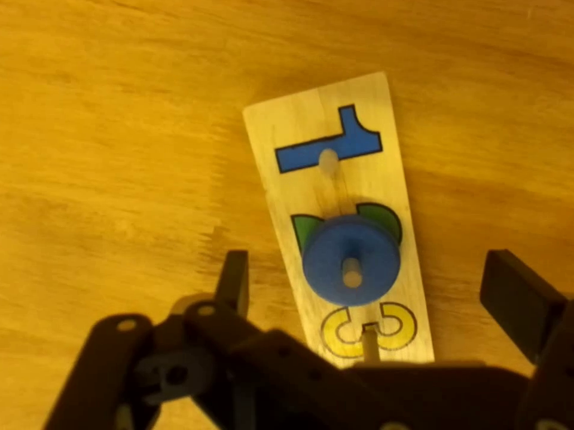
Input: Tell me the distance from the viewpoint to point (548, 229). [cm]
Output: 18.0 centimetres.
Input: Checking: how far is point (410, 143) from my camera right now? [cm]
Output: 17.2 centimetres.
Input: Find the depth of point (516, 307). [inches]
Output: 5.4 inches.
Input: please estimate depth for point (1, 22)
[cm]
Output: 17.0 centimetres.
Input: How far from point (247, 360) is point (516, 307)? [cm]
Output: 9.5 centimetres.
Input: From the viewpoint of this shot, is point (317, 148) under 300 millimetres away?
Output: Yep.
